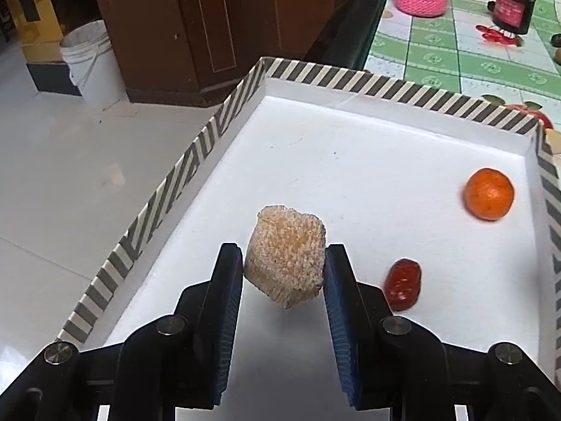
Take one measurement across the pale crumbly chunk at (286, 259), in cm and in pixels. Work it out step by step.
Real size ≈ 3.1 cm
Edge pixels: (275, 302), (299, 211)
Size in pixels = √((299 − 275)² + (302 − 211)²) = 94 px
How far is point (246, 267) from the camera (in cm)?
11.9
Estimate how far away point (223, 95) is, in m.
1.628
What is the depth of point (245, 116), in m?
0.274
